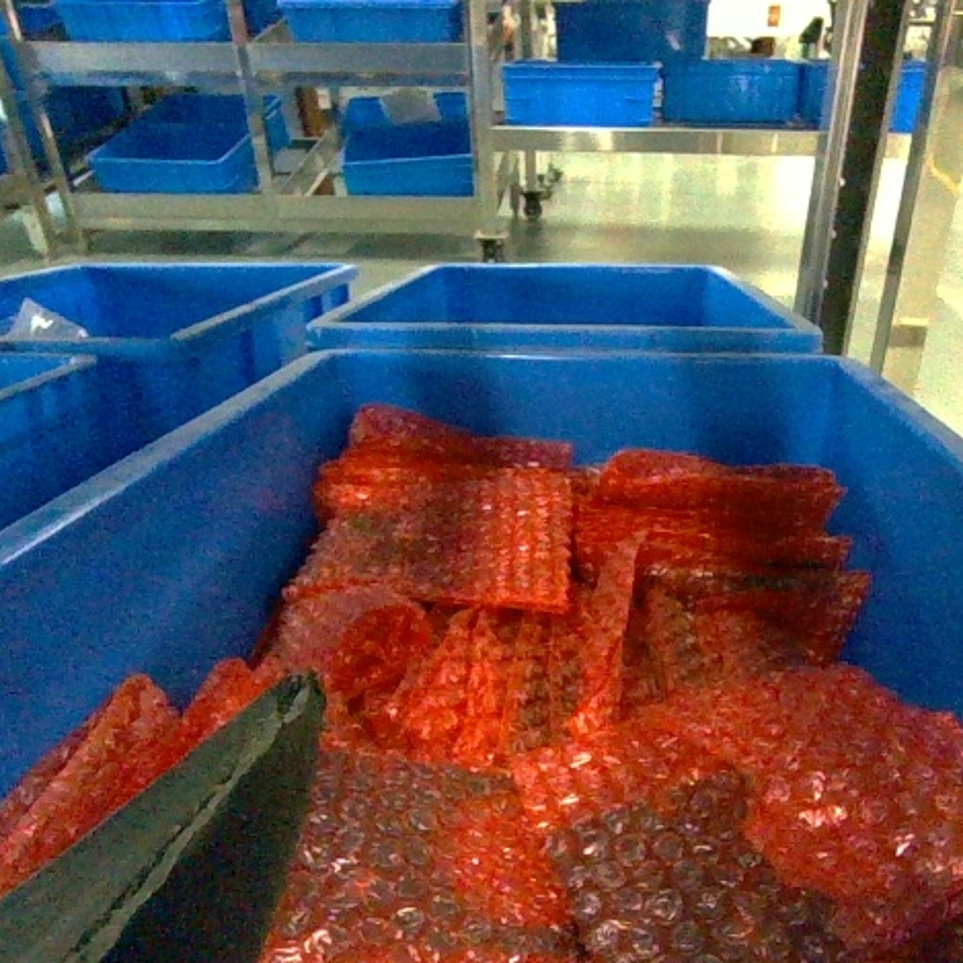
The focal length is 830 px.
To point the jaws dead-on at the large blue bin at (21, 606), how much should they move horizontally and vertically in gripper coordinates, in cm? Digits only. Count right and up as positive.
(-17.8, -7.9)

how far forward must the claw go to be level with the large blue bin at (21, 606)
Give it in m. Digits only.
0.121

